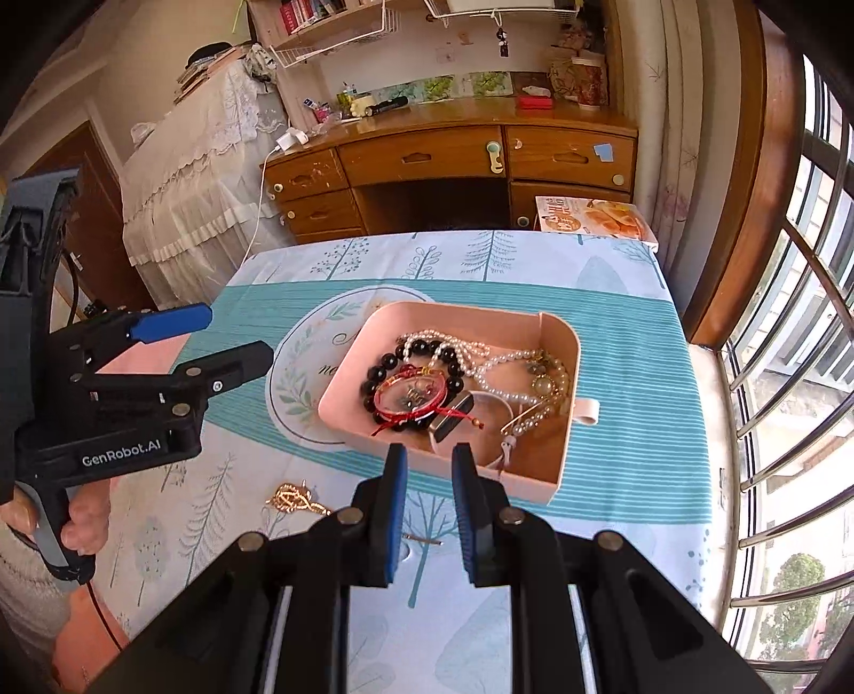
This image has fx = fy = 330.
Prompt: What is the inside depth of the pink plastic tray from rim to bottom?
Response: 1.8 inches

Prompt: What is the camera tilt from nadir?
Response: 41°

